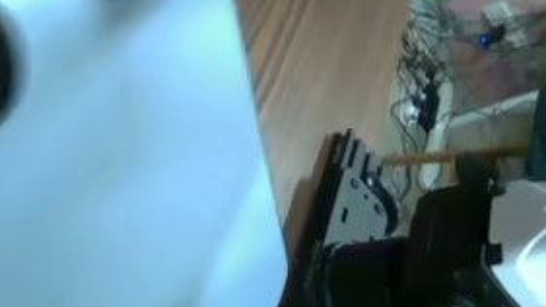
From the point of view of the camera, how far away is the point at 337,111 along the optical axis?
59.5 centimetres

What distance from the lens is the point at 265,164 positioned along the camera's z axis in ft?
0.450

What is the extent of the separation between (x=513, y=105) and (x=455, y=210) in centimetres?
214.7

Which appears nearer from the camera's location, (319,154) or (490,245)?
(490,245)

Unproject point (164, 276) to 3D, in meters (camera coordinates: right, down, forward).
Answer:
(-0.018, 0.020, 0.103)

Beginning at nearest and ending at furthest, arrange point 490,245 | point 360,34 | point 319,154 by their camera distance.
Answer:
point 490,245 → point 319,154 → point 360,34

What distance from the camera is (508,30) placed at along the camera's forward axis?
96.09 inches

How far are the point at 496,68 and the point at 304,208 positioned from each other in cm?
217.3

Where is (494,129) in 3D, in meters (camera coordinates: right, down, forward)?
(0.832, -0.095, 2.404)

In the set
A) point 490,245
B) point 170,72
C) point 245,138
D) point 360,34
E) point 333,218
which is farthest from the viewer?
point 360,34

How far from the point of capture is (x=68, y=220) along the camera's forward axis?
0.079m

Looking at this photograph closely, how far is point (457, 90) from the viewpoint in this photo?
2575 mm

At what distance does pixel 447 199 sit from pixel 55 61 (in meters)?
0.376

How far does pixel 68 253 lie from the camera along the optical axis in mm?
80

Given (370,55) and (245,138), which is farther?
(370,55)

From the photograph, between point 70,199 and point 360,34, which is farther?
point 360,34

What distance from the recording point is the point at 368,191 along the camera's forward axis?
552 millimetres

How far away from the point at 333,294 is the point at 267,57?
0.662 feet

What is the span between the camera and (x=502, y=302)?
0.380 m

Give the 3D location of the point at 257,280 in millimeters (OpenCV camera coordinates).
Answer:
(-4, 28, 140)

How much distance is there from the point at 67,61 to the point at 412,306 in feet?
1.228

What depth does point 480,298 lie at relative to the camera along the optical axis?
38.2cm
